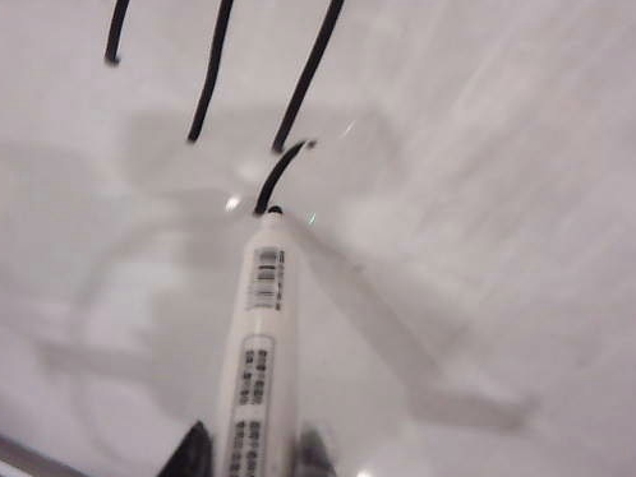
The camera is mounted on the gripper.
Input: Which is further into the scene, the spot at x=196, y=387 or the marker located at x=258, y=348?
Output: the spot at x=196, y=387
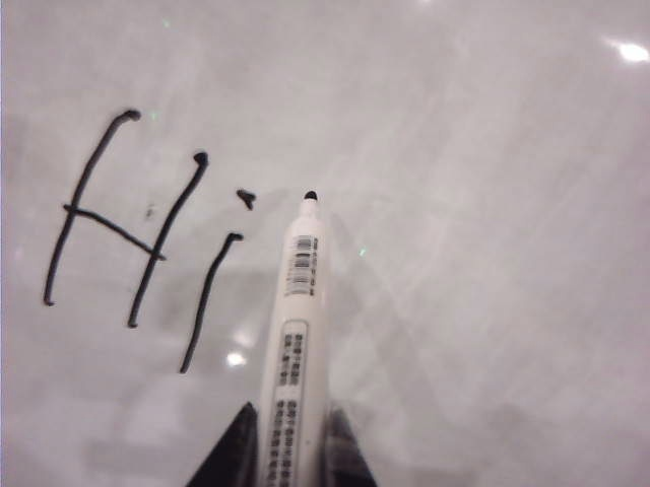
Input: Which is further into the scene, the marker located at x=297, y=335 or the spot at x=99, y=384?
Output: the spot at x=99, y=384
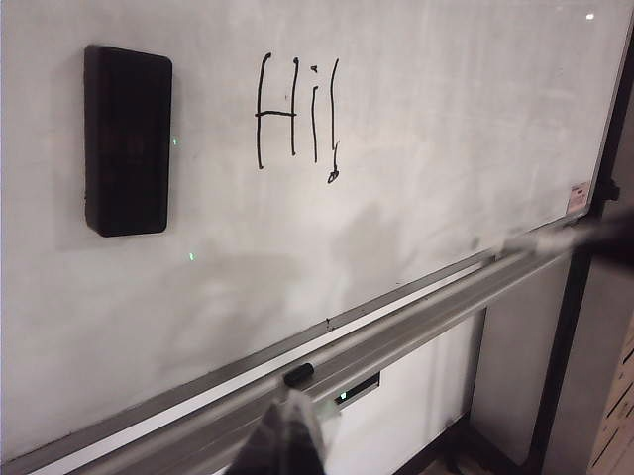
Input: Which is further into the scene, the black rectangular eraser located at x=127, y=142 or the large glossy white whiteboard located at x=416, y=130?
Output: the large glossy white whiteboard
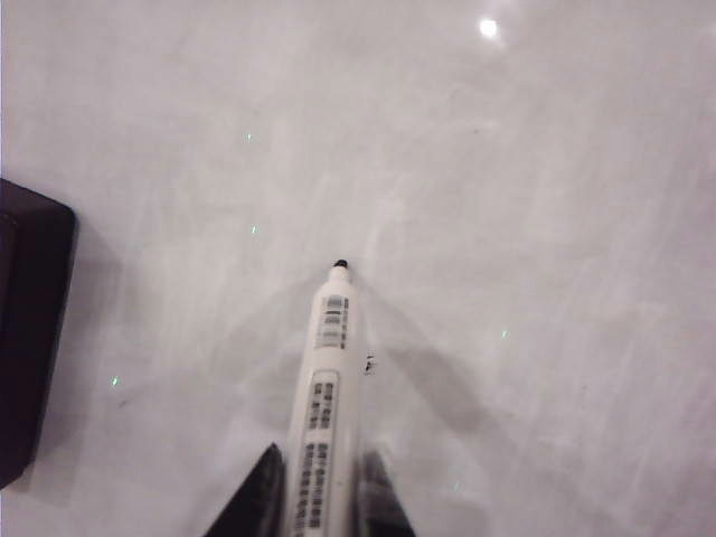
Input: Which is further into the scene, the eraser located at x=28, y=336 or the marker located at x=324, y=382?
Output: the eraser
